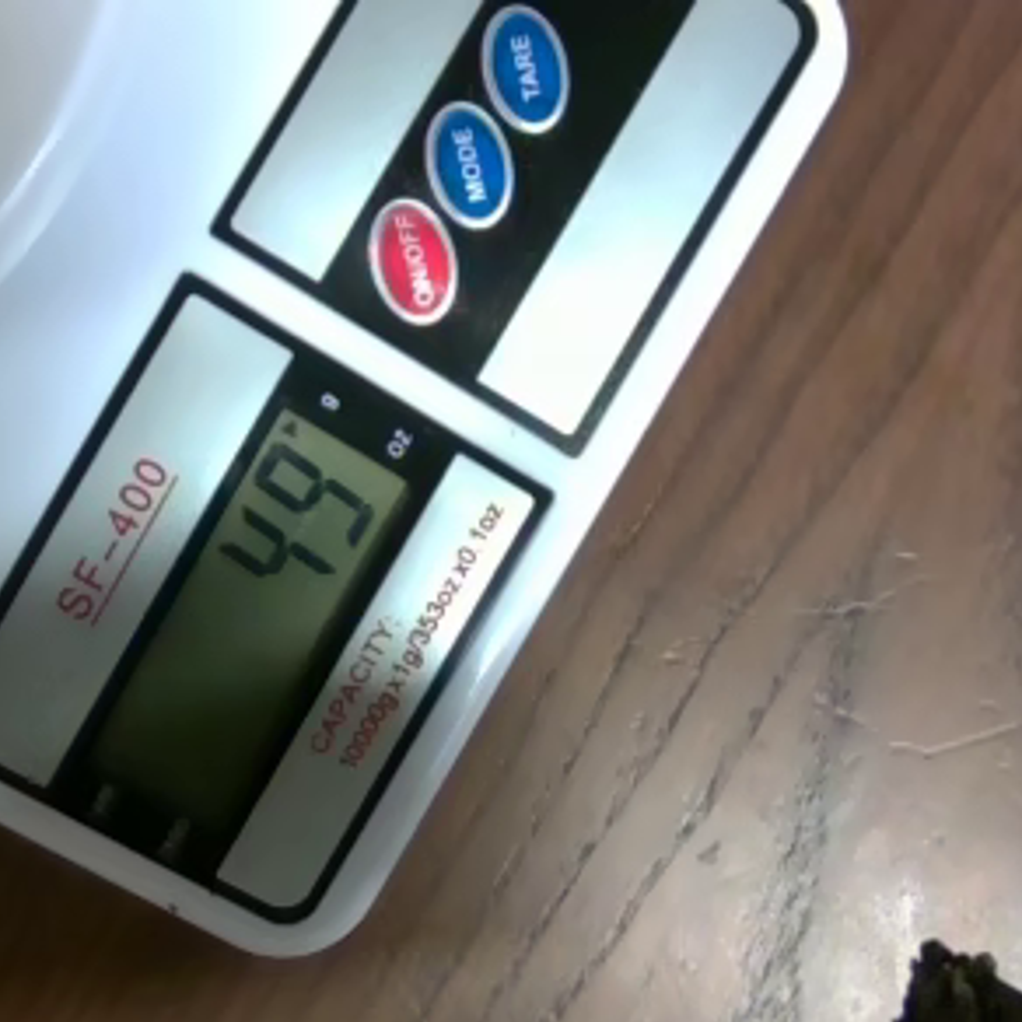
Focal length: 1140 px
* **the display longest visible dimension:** 5.3 cm
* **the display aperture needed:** 2.2 cm
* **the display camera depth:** 14.9 cm
